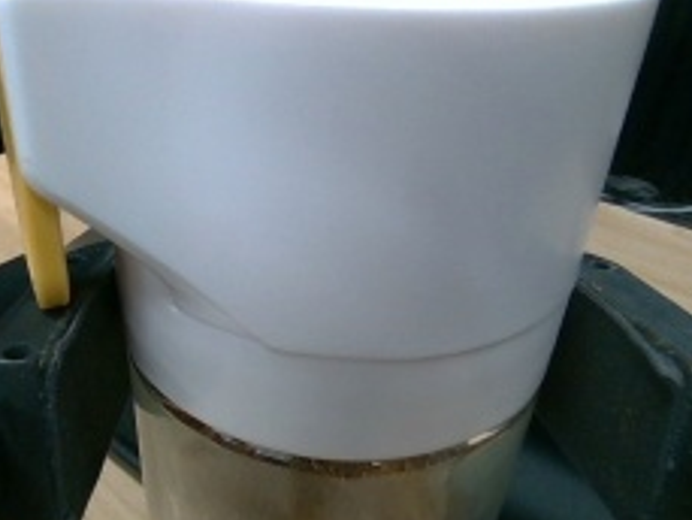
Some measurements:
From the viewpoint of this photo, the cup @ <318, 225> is 2 in away.
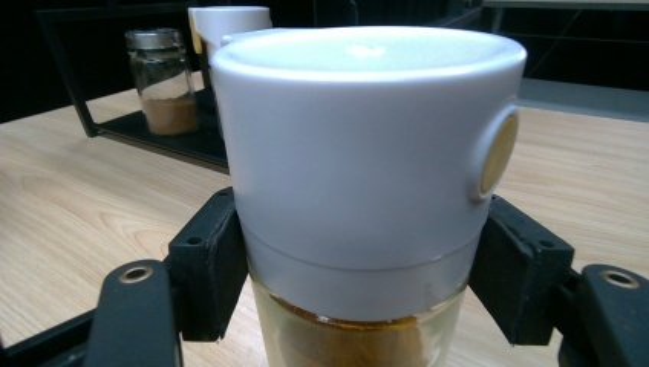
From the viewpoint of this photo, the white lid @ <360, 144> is 2 in away.
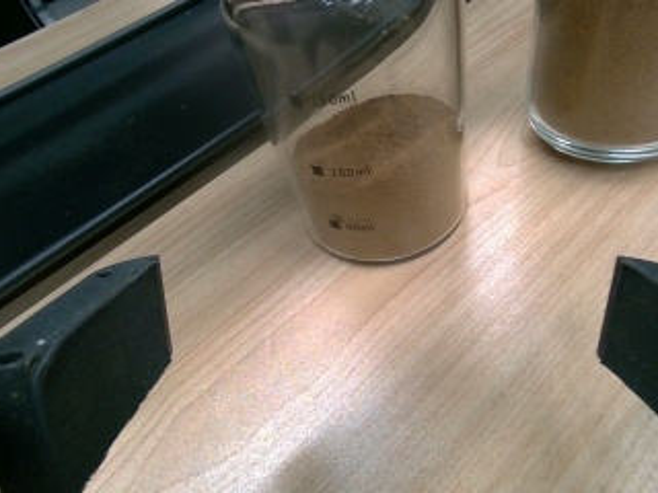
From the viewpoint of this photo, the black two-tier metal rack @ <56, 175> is 7 in away.
